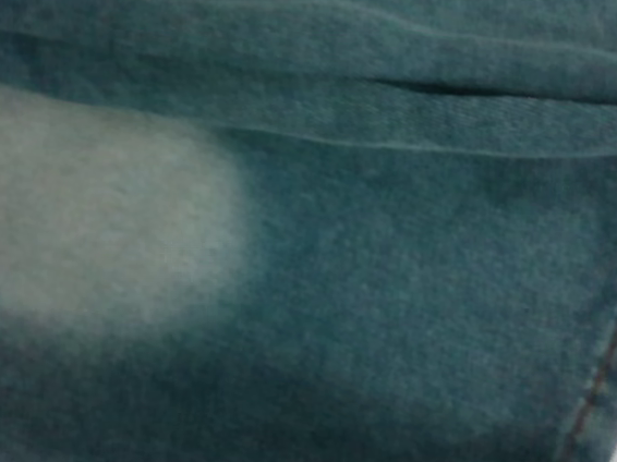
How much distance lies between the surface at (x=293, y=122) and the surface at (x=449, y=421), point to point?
9.7 centimeters
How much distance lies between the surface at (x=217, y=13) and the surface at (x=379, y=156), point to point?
6.4 centimeters
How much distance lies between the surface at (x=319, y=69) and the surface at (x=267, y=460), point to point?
11.1 centimeters
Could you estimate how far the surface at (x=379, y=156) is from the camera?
Estimated at 20.3 centimeters.
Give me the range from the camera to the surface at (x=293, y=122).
18.5 centimeters, roughly.
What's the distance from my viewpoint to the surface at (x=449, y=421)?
Approximately 19.2 centimeters.
